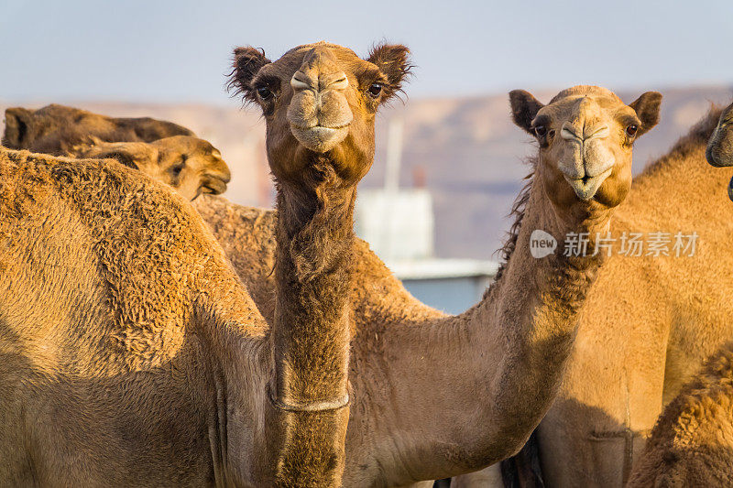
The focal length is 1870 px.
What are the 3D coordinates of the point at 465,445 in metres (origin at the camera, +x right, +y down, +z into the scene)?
(0.42, 0.86, 7.99)

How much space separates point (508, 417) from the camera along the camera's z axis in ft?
25.2

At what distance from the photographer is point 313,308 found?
239 inches

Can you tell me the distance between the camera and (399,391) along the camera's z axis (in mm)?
8797

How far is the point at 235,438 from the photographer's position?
7246 millimetres

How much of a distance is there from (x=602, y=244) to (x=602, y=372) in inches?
100

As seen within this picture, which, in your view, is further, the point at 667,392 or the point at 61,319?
the point at 667,392

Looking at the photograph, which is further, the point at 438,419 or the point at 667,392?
the point at 667,392

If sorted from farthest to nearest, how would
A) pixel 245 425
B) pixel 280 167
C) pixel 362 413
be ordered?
pixel 362 413
pixel 245 425
pixel 280 167

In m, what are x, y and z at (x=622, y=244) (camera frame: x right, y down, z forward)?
(1.42, 0.01, 10.35)

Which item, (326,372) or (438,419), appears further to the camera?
(438,419)

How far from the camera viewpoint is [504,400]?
25.2 feet

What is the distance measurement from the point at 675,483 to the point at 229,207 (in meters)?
5.72

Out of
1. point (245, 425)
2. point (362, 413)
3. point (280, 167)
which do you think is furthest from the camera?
point (362, 413)

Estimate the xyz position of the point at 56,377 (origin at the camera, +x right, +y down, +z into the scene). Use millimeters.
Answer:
(-1244, 536, 7504)

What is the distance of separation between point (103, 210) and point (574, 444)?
3008 millimetres

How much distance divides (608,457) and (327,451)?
10.8 feet

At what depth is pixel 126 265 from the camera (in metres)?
7.80

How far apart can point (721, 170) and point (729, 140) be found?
11.9 feet

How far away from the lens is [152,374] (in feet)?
24.6

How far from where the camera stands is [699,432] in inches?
245

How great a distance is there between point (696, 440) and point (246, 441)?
1.77 meters

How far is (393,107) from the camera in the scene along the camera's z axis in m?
7.12
